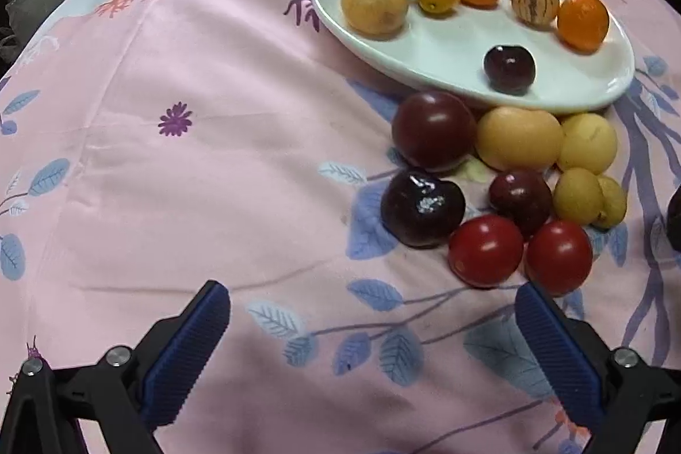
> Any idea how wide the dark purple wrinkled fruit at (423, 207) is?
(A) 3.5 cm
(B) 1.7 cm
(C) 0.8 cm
A
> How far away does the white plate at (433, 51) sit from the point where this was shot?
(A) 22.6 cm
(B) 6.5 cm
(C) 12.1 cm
A
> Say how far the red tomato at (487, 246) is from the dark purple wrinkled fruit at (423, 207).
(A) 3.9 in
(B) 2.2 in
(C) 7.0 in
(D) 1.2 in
D
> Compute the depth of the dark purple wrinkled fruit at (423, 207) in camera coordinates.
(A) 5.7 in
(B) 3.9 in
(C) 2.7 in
A
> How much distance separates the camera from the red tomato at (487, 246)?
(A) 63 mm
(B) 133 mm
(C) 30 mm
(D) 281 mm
B
